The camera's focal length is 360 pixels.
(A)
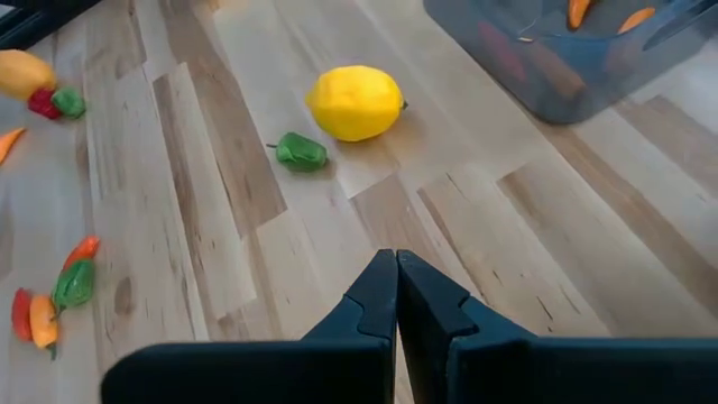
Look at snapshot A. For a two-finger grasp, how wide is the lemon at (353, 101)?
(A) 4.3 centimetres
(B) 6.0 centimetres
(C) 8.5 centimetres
B

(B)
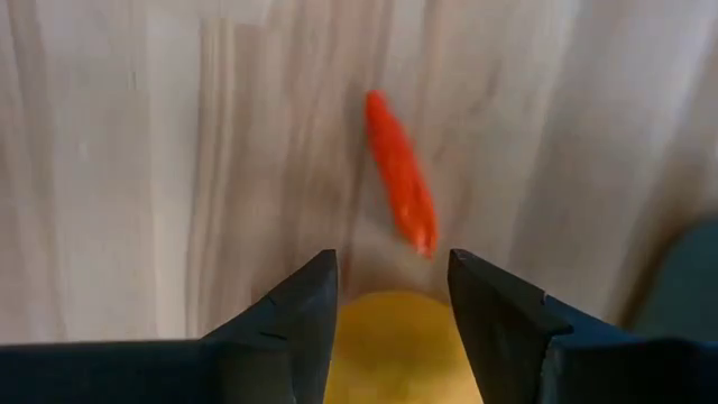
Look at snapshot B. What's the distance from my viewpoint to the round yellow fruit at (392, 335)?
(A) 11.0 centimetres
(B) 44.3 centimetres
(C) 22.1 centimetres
A

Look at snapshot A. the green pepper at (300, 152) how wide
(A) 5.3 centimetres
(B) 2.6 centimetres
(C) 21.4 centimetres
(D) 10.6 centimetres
B

